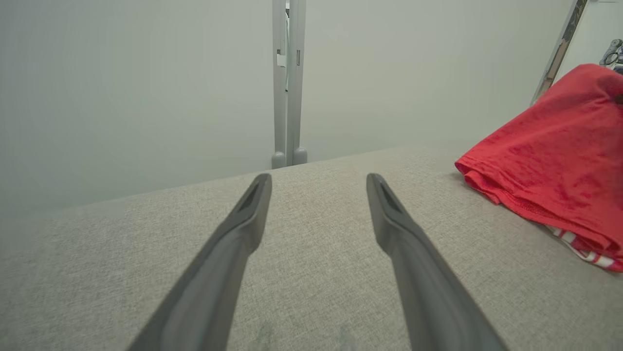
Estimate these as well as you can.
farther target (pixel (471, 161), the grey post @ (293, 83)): The grey post @ (293, 83).
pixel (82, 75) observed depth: 41.2 cm.
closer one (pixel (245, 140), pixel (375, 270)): Pixel (375, 270).
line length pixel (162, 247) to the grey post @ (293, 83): 50.9 cm.
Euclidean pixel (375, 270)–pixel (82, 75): 57.2 cm.
